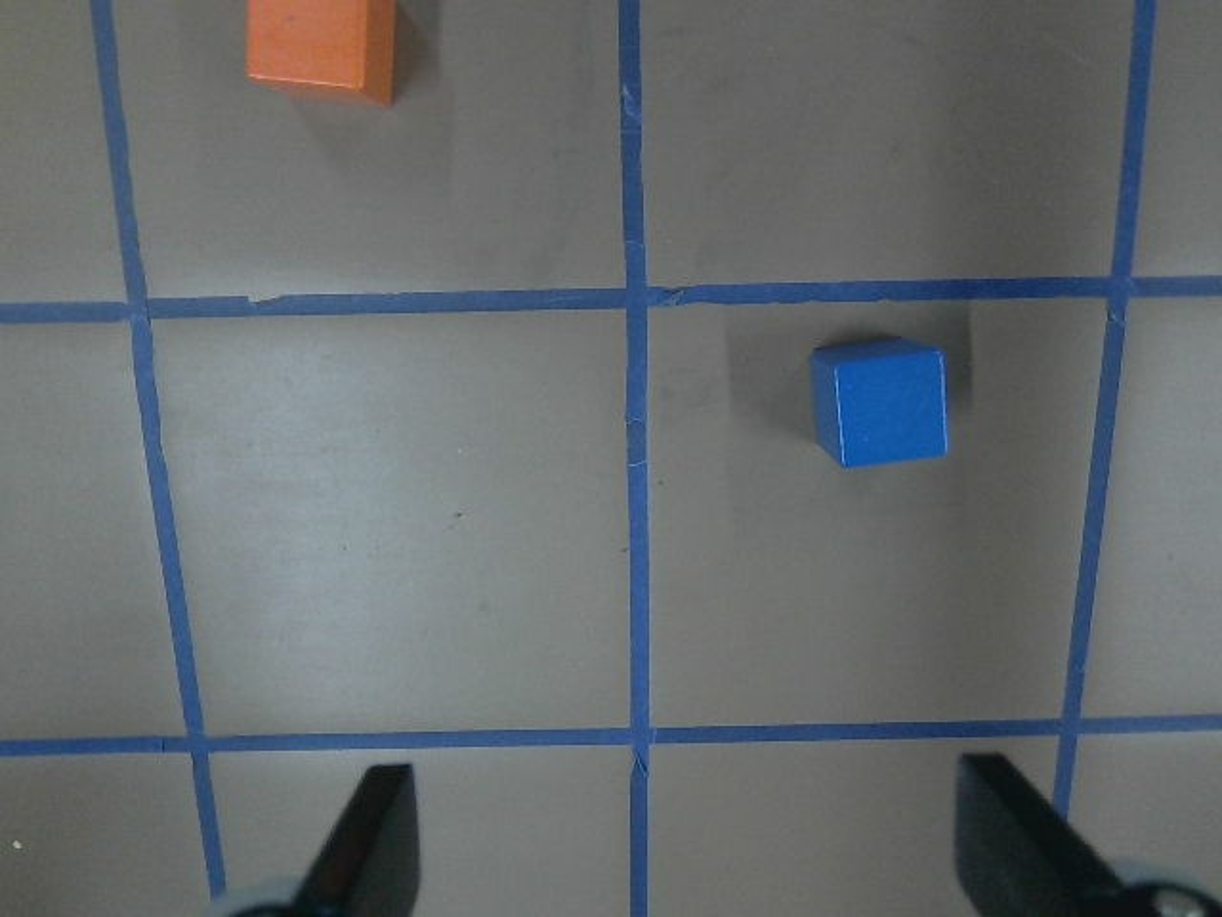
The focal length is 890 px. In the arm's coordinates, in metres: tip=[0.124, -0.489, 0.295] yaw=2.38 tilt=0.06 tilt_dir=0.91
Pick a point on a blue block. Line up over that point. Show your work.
Blue block: at (881, 390)
Spot straight below the gripper: (638, 477)
Offset right in the picture: about 0.107 m
Offset up in the picture: about 0.047 m
Picture right, in the arm's axes = (cos(yaw), sin(yaw)) = (cos(2.38), sin(2.38)) = (-0.724, 0.690)
Picture up, in the arm's axes = (-sin(yaw), cos(yaw)) = (-0.690, -0.724)
Move = offset right * picture right + offset up * picture up = 0.107 * (-0.724, 0.690) + 0.047 * (-0.690, -0.724) = (-0.110, 0.040) m
Goal = tip + move = (0.124, -0.489) + (-0.110, 0.040) = (0.014, -0.449) m
Distance to move = sqrt((-0.110)^2 + 0.040^2) = 0.117 m
Already lined up (within 0.02 m)? 0.117 >= 0.02, so no
